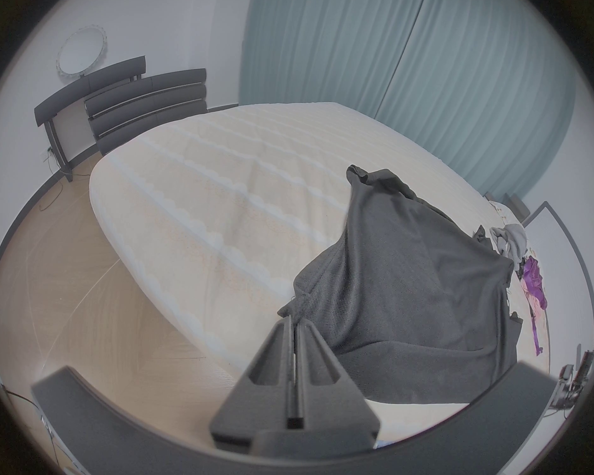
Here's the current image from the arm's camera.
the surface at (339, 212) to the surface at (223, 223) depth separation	4.9 cm
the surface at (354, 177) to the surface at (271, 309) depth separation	13.6 cm
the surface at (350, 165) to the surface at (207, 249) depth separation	17.1 cm
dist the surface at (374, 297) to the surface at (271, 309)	9.7 cm
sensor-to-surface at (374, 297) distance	14.3 cm
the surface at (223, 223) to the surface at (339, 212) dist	14.9 cm
